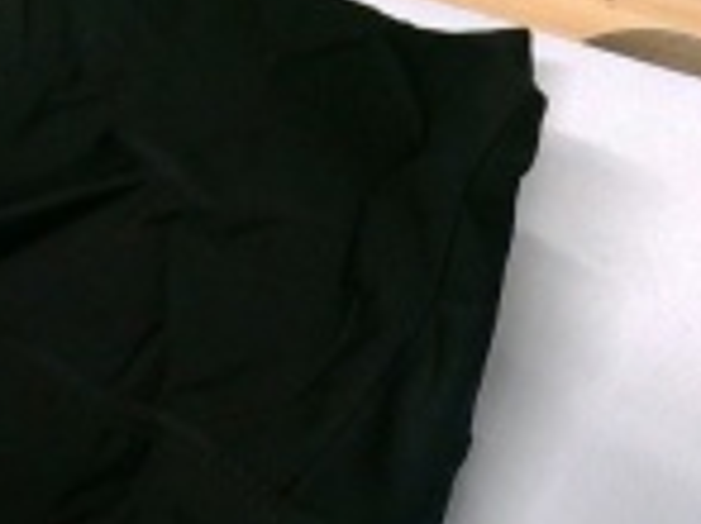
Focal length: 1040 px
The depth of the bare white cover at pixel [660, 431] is 19.5 cm.
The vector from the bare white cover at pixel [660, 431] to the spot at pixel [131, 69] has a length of 14.1 cm.
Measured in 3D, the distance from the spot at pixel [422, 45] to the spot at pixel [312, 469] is 9.5 cm.
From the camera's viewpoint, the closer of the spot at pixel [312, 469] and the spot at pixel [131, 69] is the spot at pixel [312, 469].
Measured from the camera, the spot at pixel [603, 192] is 23.1 cm away.
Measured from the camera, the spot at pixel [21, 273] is 20.3 cm away.
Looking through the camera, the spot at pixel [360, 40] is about 23.0 cm away.
